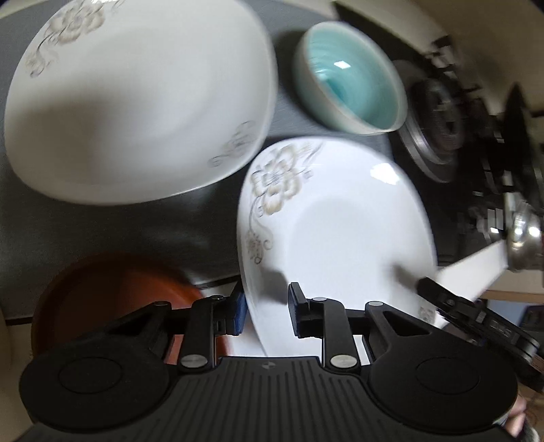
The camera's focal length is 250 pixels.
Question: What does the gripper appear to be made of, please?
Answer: It appears to be made mostly of black plastic.

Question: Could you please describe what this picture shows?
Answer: A black gripper is at a white plate with a floral rim, with another white flowered plate, a teal bowl and a reddish-brown dish nearby on a dark surface.

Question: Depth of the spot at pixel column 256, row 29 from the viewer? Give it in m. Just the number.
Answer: 0.150

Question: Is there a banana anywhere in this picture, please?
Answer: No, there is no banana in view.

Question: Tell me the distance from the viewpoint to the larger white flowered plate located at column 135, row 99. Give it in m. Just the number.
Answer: 0.132

